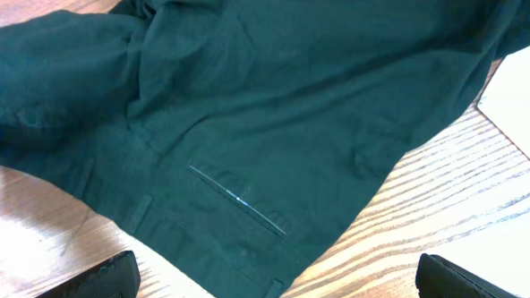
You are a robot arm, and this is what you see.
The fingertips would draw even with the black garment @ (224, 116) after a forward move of 0.236 meters.
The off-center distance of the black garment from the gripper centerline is 0.066 meters to the left.
